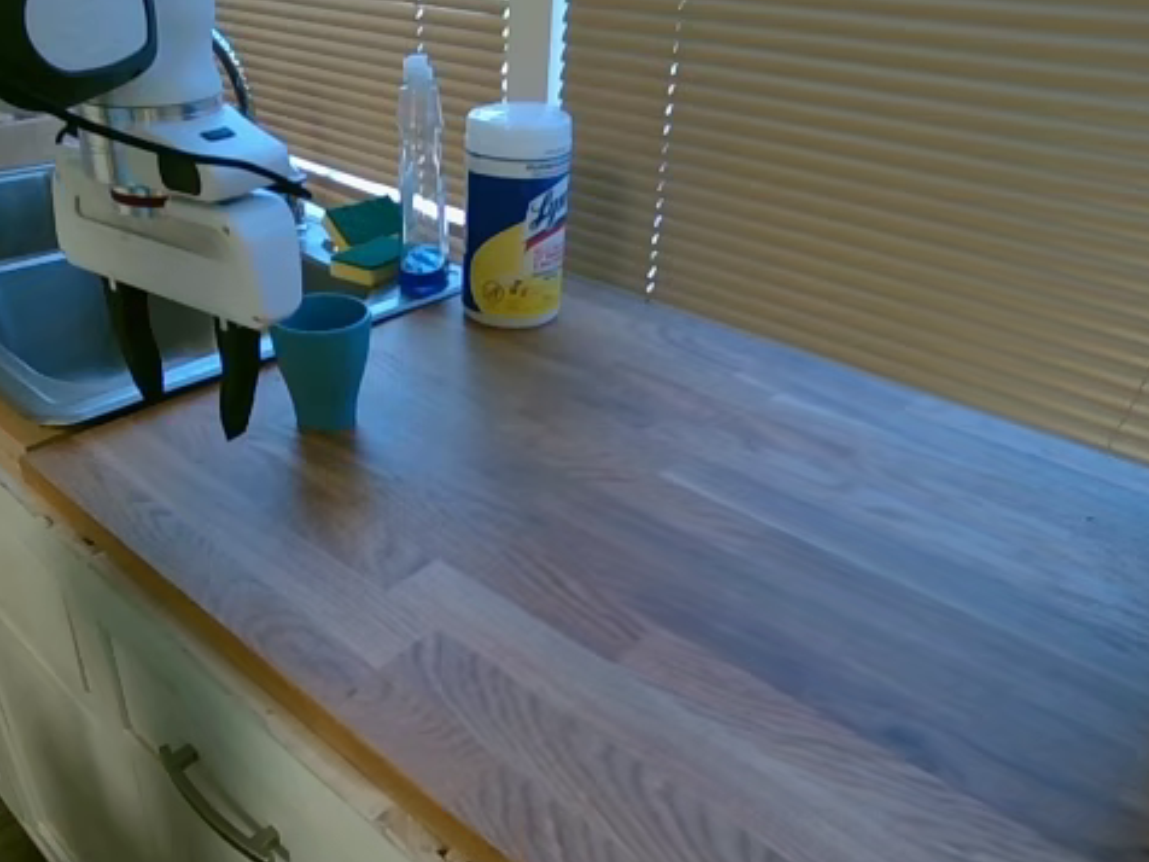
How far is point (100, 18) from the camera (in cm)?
45.9
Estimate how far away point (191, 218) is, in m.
0.56
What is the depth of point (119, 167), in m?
0.55
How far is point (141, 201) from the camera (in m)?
0.57
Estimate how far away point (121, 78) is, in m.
0.48
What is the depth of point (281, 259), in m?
0.56
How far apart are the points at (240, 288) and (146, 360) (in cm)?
15.0
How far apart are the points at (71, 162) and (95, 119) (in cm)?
8.7
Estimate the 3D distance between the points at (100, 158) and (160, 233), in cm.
5.8
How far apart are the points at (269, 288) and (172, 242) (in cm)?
7.7
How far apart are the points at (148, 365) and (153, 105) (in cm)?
20.7
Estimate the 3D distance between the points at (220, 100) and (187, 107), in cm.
2.9
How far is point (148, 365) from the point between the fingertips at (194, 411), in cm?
4.8
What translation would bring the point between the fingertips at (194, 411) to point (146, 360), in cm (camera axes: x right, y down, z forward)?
-3.5, -3.6, 0.1
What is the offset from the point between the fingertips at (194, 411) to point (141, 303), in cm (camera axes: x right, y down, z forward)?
-3.2, -7.4, -1.9
